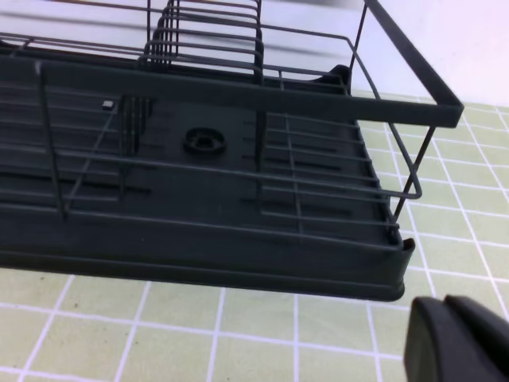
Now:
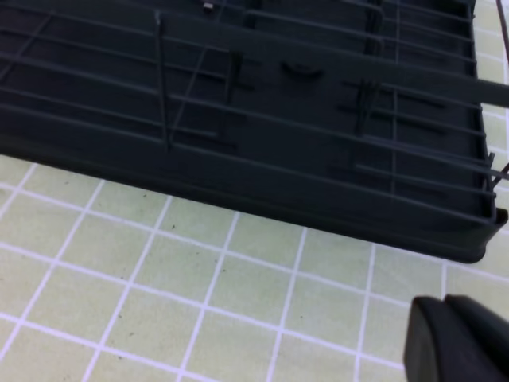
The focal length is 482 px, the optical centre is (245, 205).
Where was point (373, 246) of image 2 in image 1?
[295, 297]
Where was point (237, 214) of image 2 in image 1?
[148, 284]
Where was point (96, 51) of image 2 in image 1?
out of view
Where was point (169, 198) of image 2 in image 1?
[71, 277]
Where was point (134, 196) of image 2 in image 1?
[30, 280]
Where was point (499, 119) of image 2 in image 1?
[390, 176]
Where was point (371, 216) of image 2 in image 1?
[286, 262]
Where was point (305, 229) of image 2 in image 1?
[223, 290]
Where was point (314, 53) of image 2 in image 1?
[197, 88]
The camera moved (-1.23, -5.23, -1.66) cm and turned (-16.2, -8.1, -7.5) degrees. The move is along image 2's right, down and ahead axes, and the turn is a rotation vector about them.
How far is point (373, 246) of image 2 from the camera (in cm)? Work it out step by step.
Match in image 1: (295, 297)
Lens distortion: small
Corrected for the turn = (295, 297) rotated by (16.2, 8.1, 7.5) degrees = (361, 171)
Shift in y = 171 - 246 = -75 px
Pixels from centre = 171 - 205 = -34 px
Depth = (focal length * move down - pixels from centre * move ahead) / shift = (482 * (-5.23) - (-34) * (-1.66)) / (-75) = (-2520.86 - 56.44) / (-75) = -2577.3 / (-75) = 34.4 cm
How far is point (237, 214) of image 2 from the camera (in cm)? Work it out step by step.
Match in image 1: (148, 284)
Lens distortion: small
Corrected for the turn = (148, 284) rotated by (16.2, 8.1, 7.5) degrees = (217, 138)
Shift in y = 138 - 214 = -76 px
Pixels from centre = 138 - 205 = -67 px
Depth = (focal length * move down - pixels from centre * move ahead) / shift = (482 * (-5.23) - (-67) * (-1.66)) / (-76) = (-2520.86 - 111.22) / (-76) = -2632.08 / (-76) = 34.6 cm
